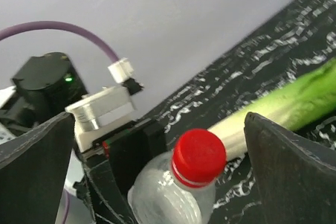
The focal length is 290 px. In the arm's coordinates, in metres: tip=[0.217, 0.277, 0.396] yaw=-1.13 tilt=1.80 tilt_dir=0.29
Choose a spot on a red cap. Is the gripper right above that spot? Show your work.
Red cap: at (198, 156)
Where the gripper would land: (206, 177)
Gap right in the image: about -0.001 m
Gap up in the image: about 0.010 m
Image right, in the arm's axes = (cos(yaw), sin(yaw)) = (cos(-1.13), sin(-1.13)) = (0.427, -0.904)
Image up, in the arm's axes = (-sin(yaw), cos(yaw)) = (0.904, 0.427)
Move = gap right * image right + gap up * image up = -0.001 * (0.427, -0.904) + 0.010 * (0.904, 0.427) = (0.009, 0.005) m
New position = tip + move = (0.217, 0.277) + (0.009, 0.005) = (0.226, 0.282) m
Distance to move = sqrt(0.009^2 + 0.005^2) = 0.010 m
Lined up (within 0.02 m)? 0.010 < 0.02, so yes
